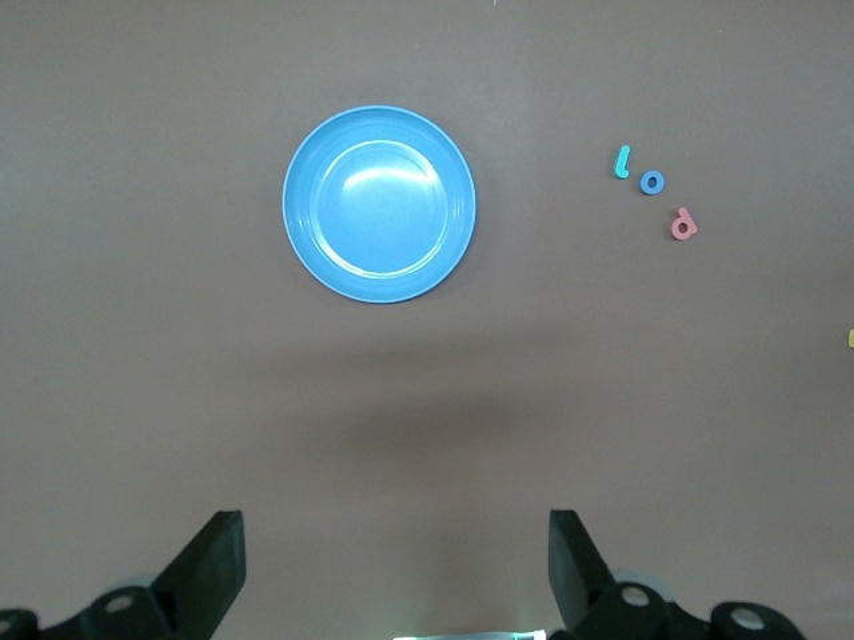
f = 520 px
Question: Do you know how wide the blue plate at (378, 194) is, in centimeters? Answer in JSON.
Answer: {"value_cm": 19.7}

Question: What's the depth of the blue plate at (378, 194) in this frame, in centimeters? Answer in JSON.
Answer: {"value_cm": 54.5}

